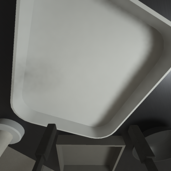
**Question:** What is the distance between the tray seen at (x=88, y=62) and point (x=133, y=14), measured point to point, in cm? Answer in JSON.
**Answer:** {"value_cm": 10.0}

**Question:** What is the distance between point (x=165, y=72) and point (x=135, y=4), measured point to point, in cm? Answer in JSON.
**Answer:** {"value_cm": 11.9}

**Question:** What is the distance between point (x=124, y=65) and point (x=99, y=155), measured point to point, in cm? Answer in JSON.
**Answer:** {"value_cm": 34.4}

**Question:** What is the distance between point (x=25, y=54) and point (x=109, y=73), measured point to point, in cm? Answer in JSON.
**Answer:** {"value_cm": 16.3}

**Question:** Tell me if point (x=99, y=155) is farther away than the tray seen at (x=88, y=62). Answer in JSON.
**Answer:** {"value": true}

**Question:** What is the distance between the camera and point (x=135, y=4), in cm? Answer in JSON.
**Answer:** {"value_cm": 11.5}

